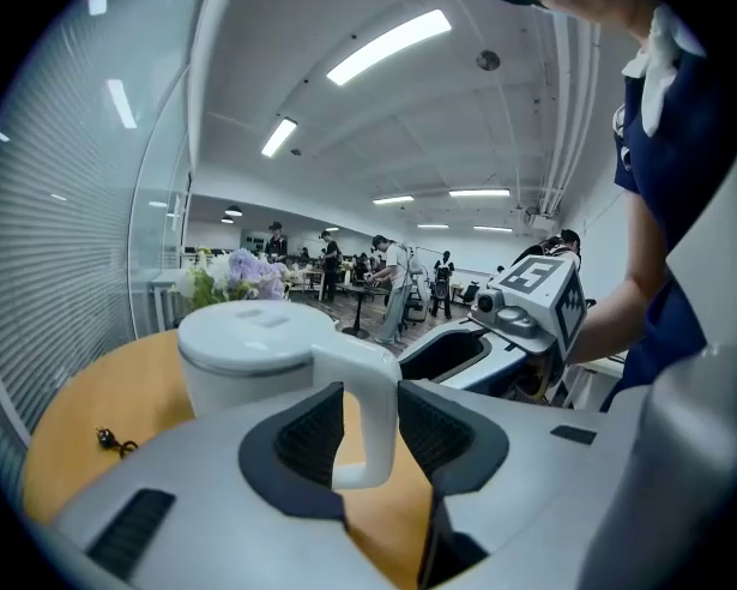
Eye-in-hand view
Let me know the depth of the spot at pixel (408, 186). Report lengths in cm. 452.0 cm.
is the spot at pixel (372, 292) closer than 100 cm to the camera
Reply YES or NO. NO.
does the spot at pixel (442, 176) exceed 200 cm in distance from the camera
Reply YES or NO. YES.
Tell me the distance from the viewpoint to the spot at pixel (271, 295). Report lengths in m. 0.294 m.
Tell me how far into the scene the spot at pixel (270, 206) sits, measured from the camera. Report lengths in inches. 154.1 in.
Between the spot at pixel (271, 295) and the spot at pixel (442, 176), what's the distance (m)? 4.897 m.
